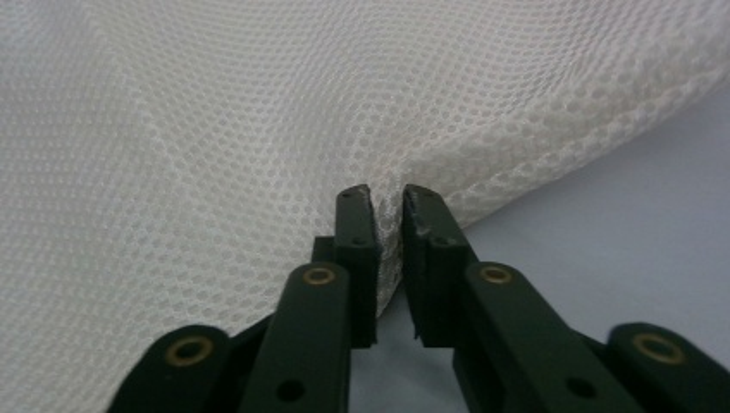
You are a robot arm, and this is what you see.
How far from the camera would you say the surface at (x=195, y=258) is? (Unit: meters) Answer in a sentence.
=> Measured from the camera, the surface at (x=195, y=258) is 0.122 m away.
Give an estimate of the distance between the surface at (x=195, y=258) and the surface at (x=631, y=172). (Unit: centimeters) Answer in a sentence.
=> The Euclidean distance from the surface at (x=195, y=258) to the surface at (x=631, y=172) measures 15.7 cm.
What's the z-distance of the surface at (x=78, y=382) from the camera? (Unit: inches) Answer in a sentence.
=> In camera coordinates, the surface at (x=78, y=382) has a depth of 4.9 in.
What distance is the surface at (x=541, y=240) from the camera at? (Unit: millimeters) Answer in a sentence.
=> The range from the camera to the surface at (x=541, y=240) is 130 mm.
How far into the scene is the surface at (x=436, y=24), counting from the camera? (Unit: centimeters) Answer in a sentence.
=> From the viewpoint of this photo, the surface at (x=436, y=24) is 15.4 cm away.
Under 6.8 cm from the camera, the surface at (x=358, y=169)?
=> No.
